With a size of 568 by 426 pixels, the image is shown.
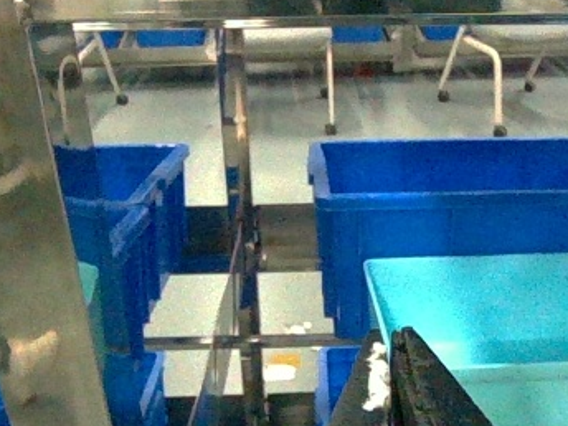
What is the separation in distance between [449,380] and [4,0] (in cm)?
15.6

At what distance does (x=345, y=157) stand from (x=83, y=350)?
85.9 centimetres

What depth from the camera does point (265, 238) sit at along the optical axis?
110.2 centimetres

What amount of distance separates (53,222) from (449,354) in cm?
59.5

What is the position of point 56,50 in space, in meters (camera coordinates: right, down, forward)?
(-0.067, -0.048, 0.200)

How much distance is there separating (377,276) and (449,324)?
0.335 ft

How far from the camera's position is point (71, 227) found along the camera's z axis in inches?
8.37

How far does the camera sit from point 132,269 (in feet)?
2.24

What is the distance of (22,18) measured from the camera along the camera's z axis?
18.2cm

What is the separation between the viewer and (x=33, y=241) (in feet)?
0.70

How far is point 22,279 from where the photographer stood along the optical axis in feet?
0.72

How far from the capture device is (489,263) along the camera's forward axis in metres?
0.71

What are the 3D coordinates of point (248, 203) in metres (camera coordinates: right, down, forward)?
(-0.056, -0.015, 1.058)

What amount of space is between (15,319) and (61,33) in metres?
0.10

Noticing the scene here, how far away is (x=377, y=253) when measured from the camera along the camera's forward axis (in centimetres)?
74.3

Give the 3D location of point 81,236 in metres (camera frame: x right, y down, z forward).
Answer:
(-0.065, 0.008, 0.220)

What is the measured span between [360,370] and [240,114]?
3.067 ft

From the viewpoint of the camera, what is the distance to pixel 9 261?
0.22 meters
